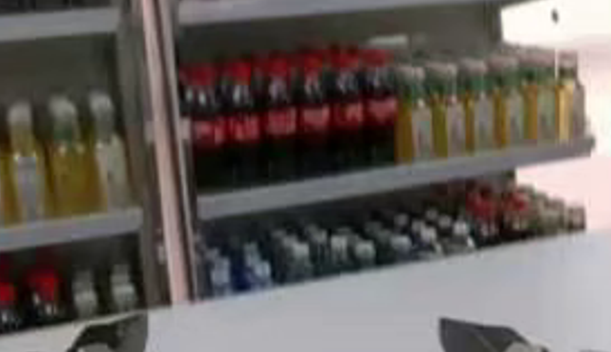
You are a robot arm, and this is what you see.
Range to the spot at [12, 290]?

about 1.29m

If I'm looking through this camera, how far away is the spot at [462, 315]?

about 0.60m

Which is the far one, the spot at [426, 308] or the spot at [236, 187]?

the spot at [236, 187]

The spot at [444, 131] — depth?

about 1.51m

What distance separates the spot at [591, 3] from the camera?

about 2.21m

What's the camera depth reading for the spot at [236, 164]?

about 1.39m

